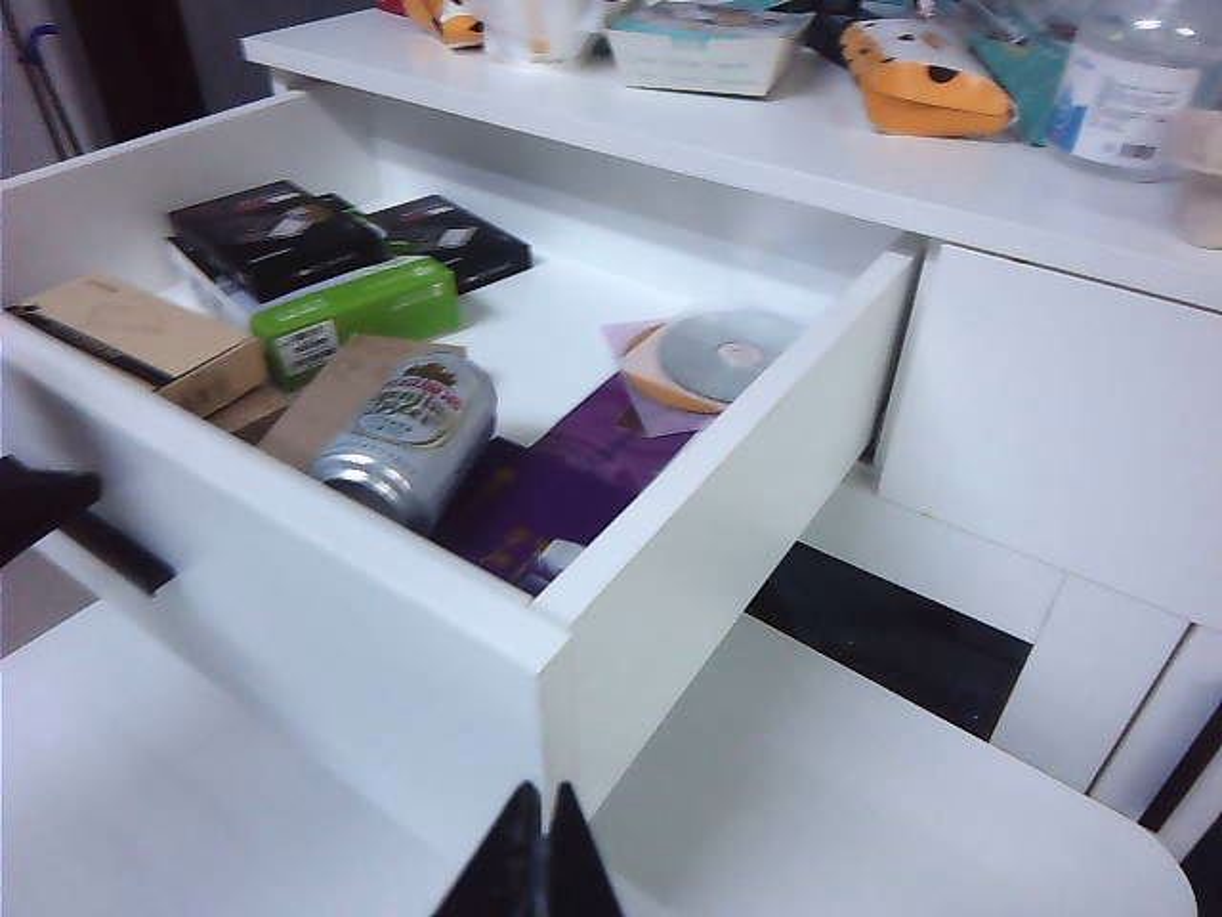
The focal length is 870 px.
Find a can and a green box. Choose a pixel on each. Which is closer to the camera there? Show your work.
Can: pixel (401, 459), depth ~ 42.6 cm
Green box: pixel (401, 297), depth ~ 61.1 cm
Depths: 42.6 < 61.1
Closer to the camera: can
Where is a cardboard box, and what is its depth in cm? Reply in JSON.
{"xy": [197, 362], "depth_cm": 50.4}
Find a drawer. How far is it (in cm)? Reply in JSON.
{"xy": [1054, 421], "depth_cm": 49.9}
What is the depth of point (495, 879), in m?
0.081
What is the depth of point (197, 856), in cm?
51.7
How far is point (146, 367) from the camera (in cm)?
49.9
